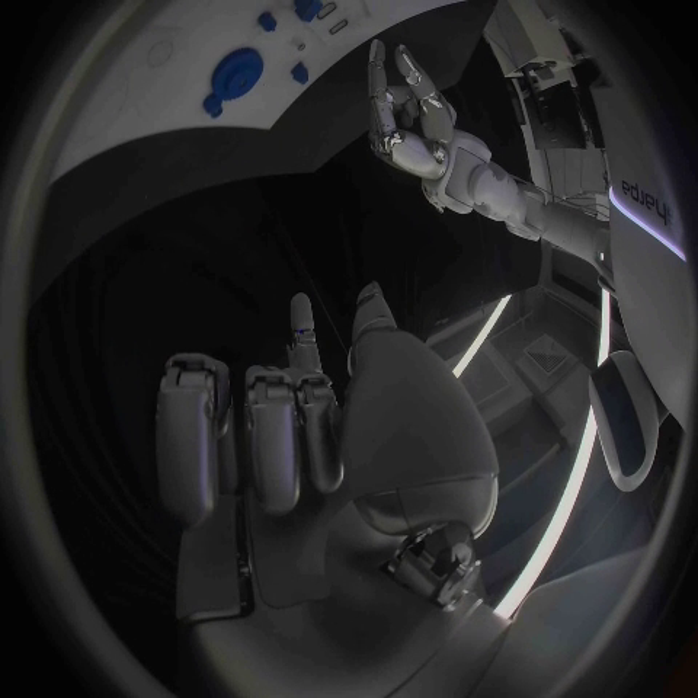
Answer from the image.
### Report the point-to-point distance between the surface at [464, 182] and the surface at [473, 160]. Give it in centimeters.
3.5 cm.

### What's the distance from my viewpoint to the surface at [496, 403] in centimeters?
198.4 cm.

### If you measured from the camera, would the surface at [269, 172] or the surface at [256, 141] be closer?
The surface at [256, 141].

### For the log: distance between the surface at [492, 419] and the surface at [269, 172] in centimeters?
274.1 cm.

